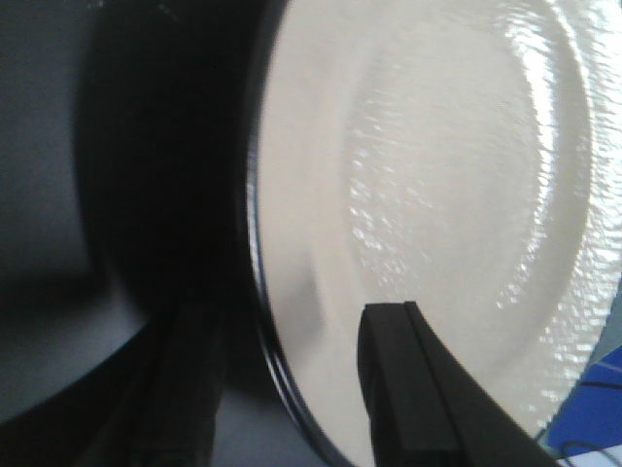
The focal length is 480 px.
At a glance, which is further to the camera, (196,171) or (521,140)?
(521,140)

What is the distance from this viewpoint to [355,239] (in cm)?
15.8

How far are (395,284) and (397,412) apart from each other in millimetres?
102

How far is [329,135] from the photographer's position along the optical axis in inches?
5.70

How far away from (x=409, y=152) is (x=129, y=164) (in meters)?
0.097

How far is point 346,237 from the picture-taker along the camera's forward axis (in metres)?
0.155

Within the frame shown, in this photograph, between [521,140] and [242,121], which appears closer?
[242,121]

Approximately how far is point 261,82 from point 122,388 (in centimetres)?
6.8

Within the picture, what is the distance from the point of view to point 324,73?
133mm

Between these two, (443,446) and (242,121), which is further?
(242,121)

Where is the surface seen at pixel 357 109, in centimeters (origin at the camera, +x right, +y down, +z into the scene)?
(1.9, -3.3, 15.5)

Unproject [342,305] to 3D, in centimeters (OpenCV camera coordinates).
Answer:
(1.4, 2.9, 15.2)

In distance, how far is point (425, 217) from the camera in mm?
179

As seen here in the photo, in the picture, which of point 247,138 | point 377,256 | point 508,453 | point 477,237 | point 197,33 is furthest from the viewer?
point 477,237

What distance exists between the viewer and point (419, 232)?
17.8 cm

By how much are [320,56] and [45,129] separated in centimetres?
6.9

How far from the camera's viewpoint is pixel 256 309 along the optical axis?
0.108m

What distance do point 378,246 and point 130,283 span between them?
0.083 meters

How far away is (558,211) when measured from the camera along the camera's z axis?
228 mm

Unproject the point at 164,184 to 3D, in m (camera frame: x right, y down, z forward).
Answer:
(-0.035, -0.007, 0.125)

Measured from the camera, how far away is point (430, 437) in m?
0.067

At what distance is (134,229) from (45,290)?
0.024 m

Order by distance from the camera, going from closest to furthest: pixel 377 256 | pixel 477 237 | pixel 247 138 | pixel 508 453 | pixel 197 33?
pixel 508 453, pixel 247 138, pixel 197 33, pixel 377 256, pixel 477 237
